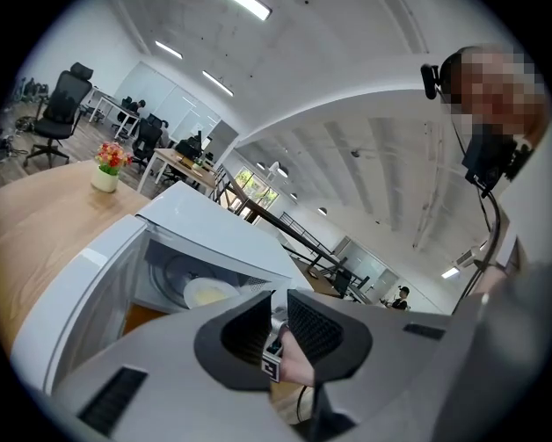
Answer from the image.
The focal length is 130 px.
Prompt: Along the viewing direction, how far away is the surface at (332, 170)?
Response: 4.64 metres

Prompt: Find the real distance, not the image one, between the surface at (199, 164) and the surface at (302, 187).
Response: 5.50 metres

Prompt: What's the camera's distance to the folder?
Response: no folder in this image

